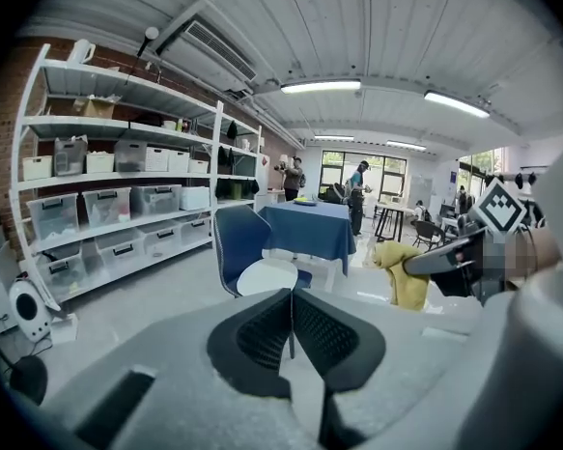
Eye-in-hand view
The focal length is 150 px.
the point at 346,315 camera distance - 66 millimetres
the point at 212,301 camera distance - 1066 millimetres
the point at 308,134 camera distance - 4499 millimetres
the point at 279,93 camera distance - 2372 millimetres
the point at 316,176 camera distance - 5134 millimetres
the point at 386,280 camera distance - 1421 millimetres
